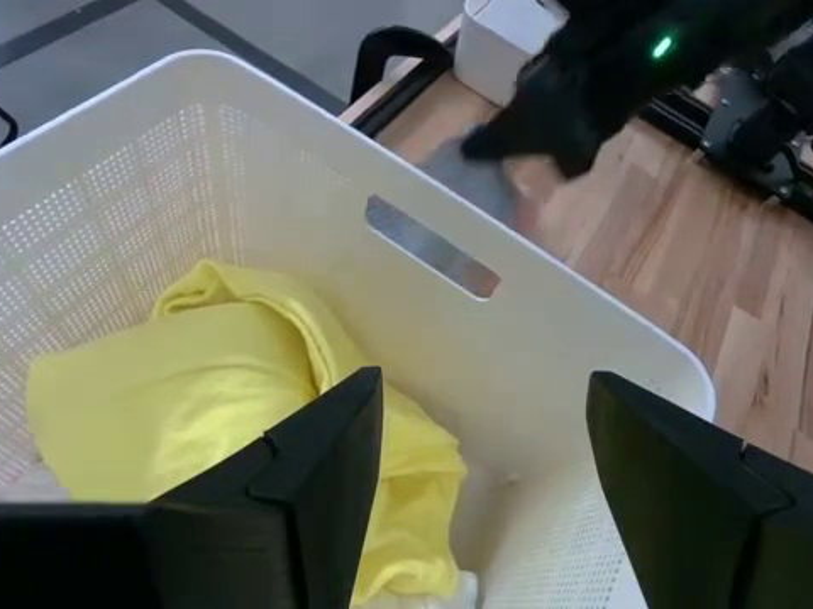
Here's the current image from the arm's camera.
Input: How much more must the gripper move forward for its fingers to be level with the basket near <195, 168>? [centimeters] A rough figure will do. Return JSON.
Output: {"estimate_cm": 22}
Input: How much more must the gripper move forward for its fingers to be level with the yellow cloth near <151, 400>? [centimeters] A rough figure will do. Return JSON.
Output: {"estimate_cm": 13}
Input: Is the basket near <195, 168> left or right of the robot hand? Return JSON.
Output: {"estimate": "left"}
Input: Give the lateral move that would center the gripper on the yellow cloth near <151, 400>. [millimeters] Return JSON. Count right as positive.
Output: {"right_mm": -143}
